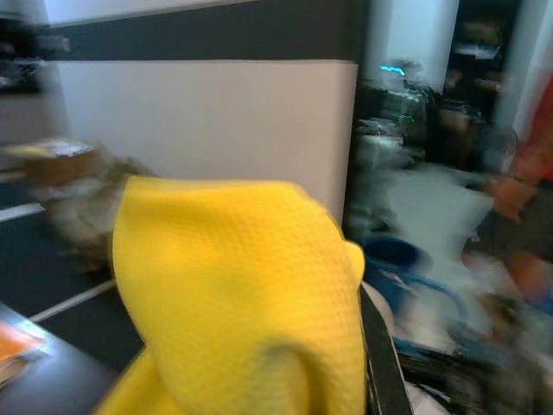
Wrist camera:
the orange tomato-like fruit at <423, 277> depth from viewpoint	not in the image
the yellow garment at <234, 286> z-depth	6.2 cm
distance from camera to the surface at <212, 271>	6.4 cm
